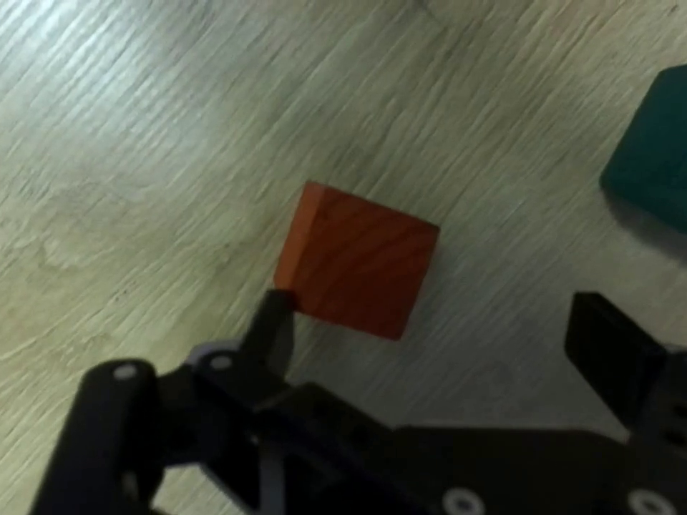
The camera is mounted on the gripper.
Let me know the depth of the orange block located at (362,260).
From the viewpoint of this photo, the orange block located at (362,260) is 162 mm away.
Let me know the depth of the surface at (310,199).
From the viewpoint of this photo, the surface at (310,199) is 164 mm away.
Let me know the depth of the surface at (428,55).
From the viewpoint of this photo, the surface at (428,55) is 187 mm away.
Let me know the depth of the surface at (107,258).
From the viewpoint of this photo, the surface at (107,258) is 174 mm away.
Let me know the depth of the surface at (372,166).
From the viewpoint of this photo, the surface at (372,166) is 189 mm away.
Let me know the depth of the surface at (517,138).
From the viewpoint of this photo, the surface at (517,138) is 199 mm away.
